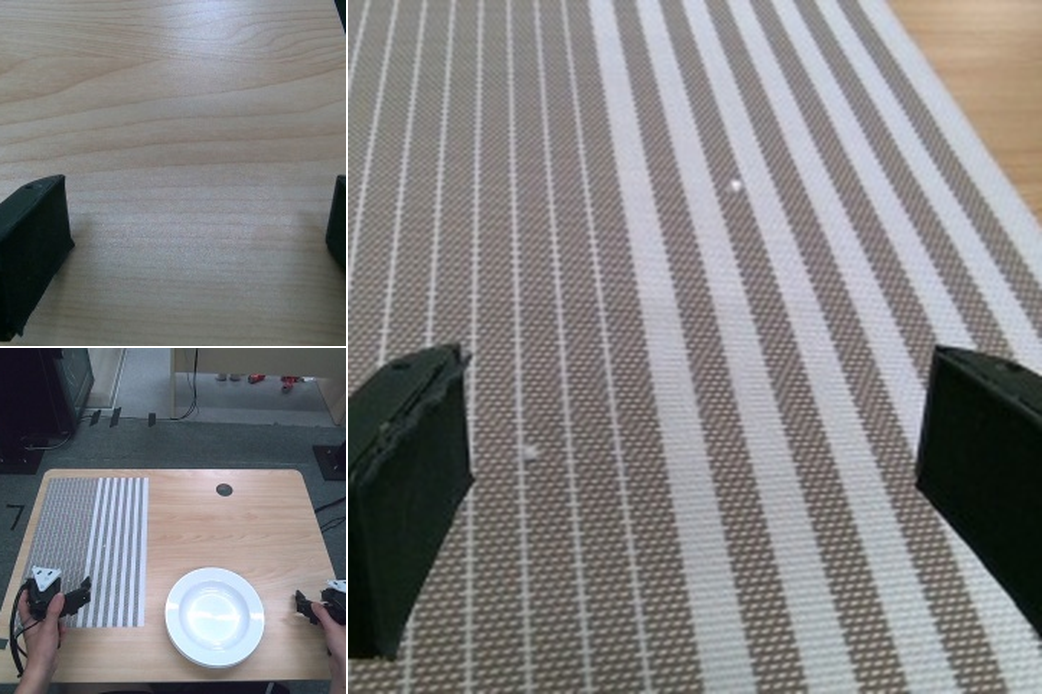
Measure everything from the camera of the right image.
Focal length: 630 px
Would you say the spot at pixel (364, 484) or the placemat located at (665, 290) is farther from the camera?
placemat located at (665, 290)
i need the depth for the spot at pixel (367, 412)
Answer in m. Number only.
0.073
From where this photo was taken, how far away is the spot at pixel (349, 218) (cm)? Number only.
19.7
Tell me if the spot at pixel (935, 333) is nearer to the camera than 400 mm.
yes
